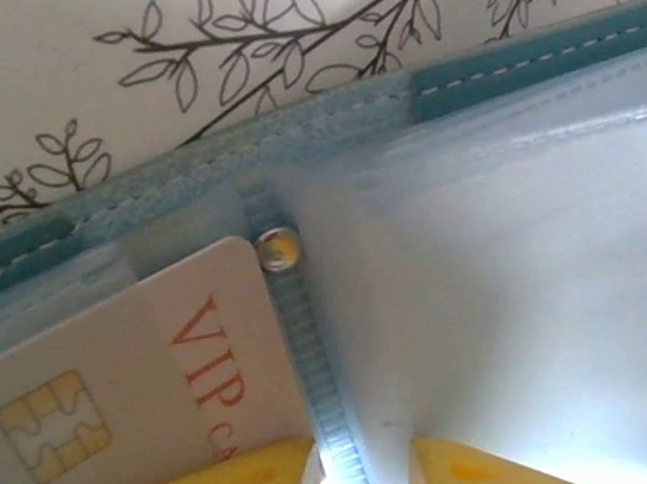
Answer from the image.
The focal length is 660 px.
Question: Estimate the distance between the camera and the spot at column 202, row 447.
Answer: Approximately 8.2 cm.

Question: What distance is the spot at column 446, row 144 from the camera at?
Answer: 7.7 cm.

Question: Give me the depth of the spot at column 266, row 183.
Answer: About 7.8 cm.

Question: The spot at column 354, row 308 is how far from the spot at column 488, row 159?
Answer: My estimate is 2.5 cm.

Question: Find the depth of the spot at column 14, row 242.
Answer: The camera is 6.9 cm from the spot at column 14, row 242.

